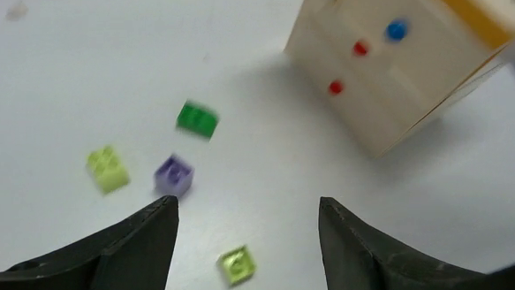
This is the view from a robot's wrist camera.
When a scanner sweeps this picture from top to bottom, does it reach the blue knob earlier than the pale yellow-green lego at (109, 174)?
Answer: Yes.
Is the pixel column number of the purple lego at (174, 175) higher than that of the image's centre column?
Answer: No.
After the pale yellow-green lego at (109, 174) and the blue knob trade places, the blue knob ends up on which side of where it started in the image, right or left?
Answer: Left.
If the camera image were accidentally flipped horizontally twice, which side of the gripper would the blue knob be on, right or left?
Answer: Right.
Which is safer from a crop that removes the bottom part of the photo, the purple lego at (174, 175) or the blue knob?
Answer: The blue knob.
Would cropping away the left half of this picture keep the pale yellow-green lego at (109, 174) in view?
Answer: No.
